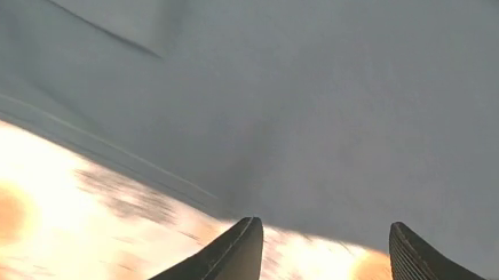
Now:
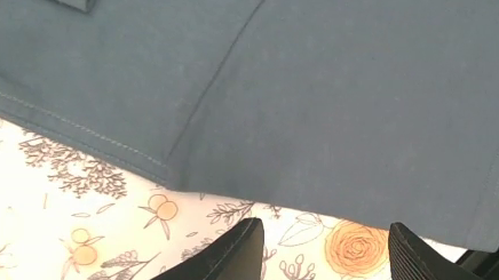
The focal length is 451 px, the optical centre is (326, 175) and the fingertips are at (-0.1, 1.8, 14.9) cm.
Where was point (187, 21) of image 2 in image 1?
[249, 65]
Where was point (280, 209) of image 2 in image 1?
[316, 240]
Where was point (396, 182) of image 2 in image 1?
[421, 217]
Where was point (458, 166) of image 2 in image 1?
[478, 204]
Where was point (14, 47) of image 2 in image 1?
[85, 83]
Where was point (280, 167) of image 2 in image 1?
[319, 201]
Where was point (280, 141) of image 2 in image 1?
[322, 177]
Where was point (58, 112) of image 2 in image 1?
[119, 144]
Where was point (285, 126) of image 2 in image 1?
[328, 164]
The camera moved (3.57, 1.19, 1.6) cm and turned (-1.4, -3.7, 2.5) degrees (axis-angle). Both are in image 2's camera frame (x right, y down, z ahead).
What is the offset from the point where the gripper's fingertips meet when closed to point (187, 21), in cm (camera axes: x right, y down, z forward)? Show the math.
Match in image 1: (249, 65)
Lens distortion: small
Without the rotation = (249, 65) rotated by (1.4, 3.7, -2.5) degrees = (273, 57)
Shift in x = 273 - 187 = 86 px
Pixels from centre = 273 - 326 = -53 px
Depth = (focal length * move right - pixels from centre * move ahead) / shift = (451 * 3.57 - (-53) * 1.6) / 86 = (1610.07 - (-84.8)) / 86 = 1694.87 / 86 = 19.7 cm
Right of the camera = (x - centre x) * depth / focal length = (187 - 326) * 19.7 / 451 = -6.1 cm
Down from the camera = (y - centre y) * depth / focal length = (21 - 175) * 19.7 / 451 = -6.7 cm
From the fingertips = (right, down, depth) - fingertips = (-6.1, -6.7, 19.7) - (-0.1, 1.8, 14.9) = (-6.0, -8.5, 4.8) cm
Between the fingers? no
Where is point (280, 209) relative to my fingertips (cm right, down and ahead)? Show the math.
Match in image 1: (316, 240)
Lens distortion: small
Without the rotation = (316, 240) rotated by (1.4, 3.7, -2.5) degrees = (348, 229)
Shift in x = 348 - 280 = 68 px
Pixels from centre = 348 - 326 = 22 px
Depth = (focal length * move right - pixels from centre * move ahead) / shift = (451 * 3.57 - 22 * 1.6) / 68 = (1610.07 - 35.2) / 68 = 1574.87 / 68 = 23.2 cm
Right of the camera = (x - centre x) * depth / focal length = (280 - 326) * 23.2 / 451 = -2.4 cm
Down from the camera = (y - centre y) * depth / focal length = (209 - 175) * 23.2 / 451 = 1.7 cm
From the fingertips = (right, down, depth) - fingertips = (-2.4, 1.7, 23.2) - (-0.1, 1.8, 14.9) = (-2.3, -0.1, 8.3) cm
Between the fingers? no
